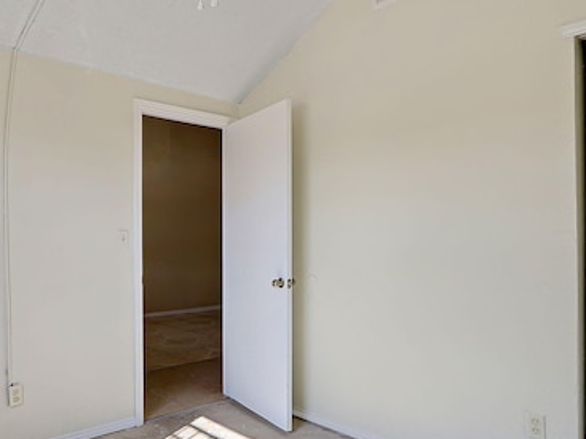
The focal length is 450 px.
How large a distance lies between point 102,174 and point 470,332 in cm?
222

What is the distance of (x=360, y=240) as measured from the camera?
8.98 feet

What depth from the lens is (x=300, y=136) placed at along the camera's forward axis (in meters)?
3.03

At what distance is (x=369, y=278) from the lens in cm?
269

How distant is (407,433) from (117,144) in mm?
2391

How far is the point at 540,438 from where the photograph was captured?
213cm

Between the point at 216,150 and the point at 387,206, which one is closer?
the point at 387,206

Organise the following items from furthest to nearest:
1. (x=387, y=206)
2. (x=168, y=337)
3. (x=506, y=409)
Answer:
(x=168, y=337) → (x=387, y=206) → (x=506, y=409)

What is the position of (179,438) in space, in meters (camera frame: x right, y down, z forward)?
(-0.70, 1.32, 2.61)

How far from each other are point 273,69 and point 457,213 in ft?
5.37

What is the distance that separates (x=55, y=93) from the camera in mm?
2431

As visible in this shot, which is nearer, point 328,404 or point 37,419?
point 37,419

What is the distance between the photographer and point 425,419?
97.3 inches

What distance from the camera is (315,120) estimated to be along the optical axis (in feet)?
9.71

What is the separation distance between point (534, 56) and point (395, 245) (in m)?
1.08

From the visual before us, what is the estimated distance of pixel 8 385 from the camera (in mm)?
2217

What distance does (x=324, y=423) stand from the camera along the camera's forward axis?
2.88m

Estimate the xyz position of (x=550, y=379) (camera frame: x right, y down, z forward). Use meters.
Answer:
(1.09, 0.70, 2.11)

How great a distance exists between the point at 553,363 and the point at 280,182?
5.40 ft

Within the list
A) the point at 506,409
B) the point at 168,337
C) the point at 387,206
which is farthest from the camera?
the point at 168,337

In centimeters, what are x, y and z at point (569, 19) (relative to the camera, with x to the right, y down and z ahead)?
(114, -84, 208)

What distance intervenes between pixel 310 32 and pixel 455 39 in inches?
38.3
